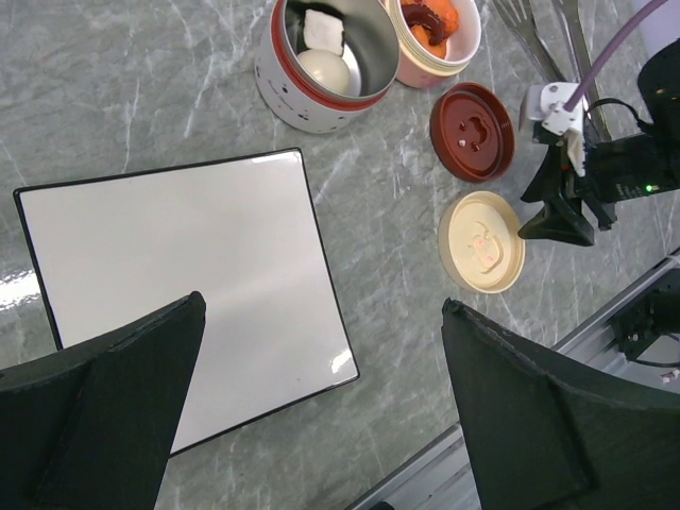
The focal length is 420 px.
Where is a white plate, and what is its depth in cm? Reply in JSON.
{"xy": [123, 244], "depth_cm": 30.9}
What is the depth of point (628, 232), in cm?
62.6
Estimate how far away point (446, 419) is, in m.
0.444
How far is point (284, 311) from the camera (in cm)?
35.7
